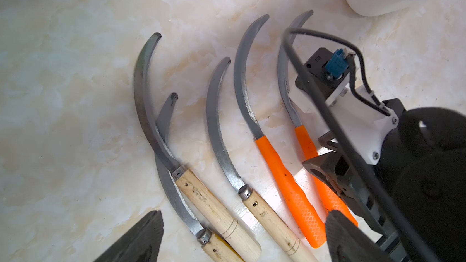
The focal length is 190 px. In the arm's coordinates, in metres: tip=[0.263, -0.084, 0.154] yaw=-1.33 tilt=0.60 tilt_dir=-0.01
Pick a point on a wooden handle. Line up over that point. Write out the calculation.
Wooden handle: at (218, 216)
Going straight down, the gripper lands at: (223, 173)
Gap right in the picture ≈ -0.006 m
Gap up in the picture ≈ -0.042 m
Picture right, in the arm's axes = (cos(yaw), sin(yaw)) = (cos(-1.33), sin(-1.33)) = (0.238, -0.971)
Picture up, in the arm's axes = (-sin(yaw), cos(yaw)) = (0.971, 0.238)
Move = gap right × picture right + gap up × picture up = -0.006 × (0.238, -0.971) + (-0.042) × (0.971, 0.238) = (-0.042, -0.004) m
Target = tip + move = (0.263, -0.084) + (-0.042, -0.004) = (0.221, -0.088) m
Distance to move = √((-0.042)² + (-0.004)²) = 0.042 m
Lined up before the move (within 0.02 m)? 0.042 ≥ 0.02, so no
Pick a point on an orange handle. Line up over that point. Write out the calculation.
Orange handle: at (311, 225)
Going straight down, the gripper lands at: (223, 173)
Gap right in the picture ≈ 0.109 m
Gap up in the picture ≈ -0.062 m
Picture right, in the arm's axes = (cos(yaw), sin(yaw)) = (cos(-1.33), sin(-1.33)) = (0.238, -0.971)
Picture up, in the arm's axes = (-sin(yaw), cos(yaw)) = (0.971, 0.238)
Move = gap right × picture right + gap up × picture up = 0.109 × (0.238, -0.971) + (-0.062) × (0.971, 0.238) = (-0.034, -0.121) m
Target = tip + move = (0.263, -0.084) + (-0.034, -0.121) = (0.229, -0.205) m
Distance to move = √((-0.034)² + (-0.121)²) = 0.126 m
Lined up before the move (within 0.02 m)? 0.126 ≥ 0.02, so no
